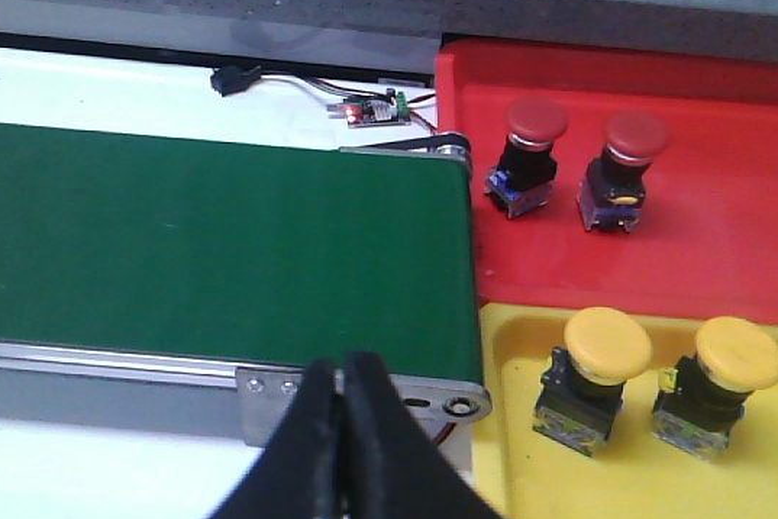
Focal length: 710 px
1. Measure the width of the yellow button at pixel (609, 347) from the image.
Around 0.036 meters
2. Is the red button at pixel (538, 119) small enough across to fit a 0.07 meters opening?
Yes
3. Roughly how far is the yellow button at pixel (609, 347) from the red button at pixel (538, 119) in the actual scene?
Around 0.158 meters
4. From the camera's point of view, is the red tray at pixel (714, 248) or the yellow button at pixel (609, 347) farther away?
The red tray
